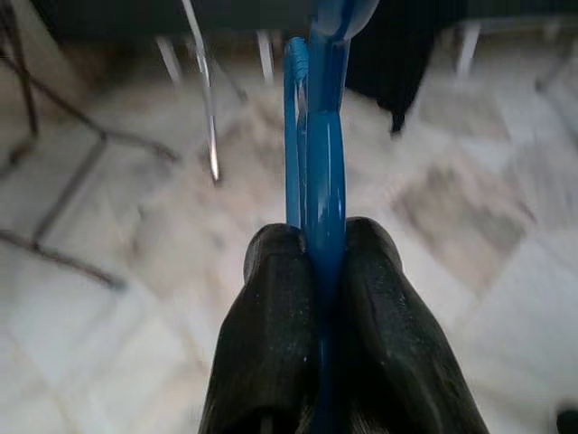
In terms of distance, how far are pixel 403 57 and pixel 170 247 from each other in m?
0.742

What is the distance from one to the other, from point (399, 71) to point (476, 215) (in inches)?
16.01

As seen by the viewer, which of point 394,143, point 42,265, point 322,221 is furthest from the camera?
point 394,143

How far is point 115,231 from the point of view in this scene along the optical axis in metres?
0.993

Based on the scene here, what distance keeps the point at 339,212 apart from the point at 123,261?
96.6 centimetres

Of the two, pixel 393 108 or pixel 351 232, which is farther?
pixel 393 108

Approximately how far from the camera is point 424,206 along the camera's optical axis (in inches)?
37.52

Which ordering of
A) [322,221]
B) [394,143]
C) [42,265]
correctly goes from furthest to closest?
[394,143]
[42,265]
[322,221]

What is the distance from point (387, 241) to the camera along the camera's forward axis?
8.2 centimetres

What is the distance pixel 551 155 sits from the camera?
3.362ft

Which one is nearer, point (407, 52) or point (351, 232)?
point (351, 232)

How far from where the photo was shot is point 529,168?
1.002 m

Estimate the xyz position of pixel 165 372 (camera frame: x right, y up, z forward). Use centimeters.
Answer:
(-26.8, -32.1, 76.5)

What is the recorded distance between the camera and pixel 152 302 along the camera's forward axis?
855 millimetres

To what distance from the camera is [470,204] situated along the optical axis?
3.093 feet

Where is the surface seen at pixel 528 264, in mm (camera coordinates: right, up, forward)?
(534, -105, 833)

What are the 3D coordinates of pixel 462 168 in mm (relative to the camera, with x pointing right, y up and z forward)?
(472, 138, 1023)

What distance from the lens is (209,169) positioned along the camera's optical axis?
3.660 ft

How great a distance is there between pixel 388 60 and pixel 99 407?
101.8cm

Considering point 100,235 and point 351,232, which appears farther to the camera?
point 100,235

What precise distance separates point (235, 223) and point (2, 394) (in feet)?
2.026

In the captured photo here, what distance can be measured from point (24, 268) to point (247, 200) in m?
0.603

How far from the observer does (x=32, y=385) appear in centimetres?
78.1
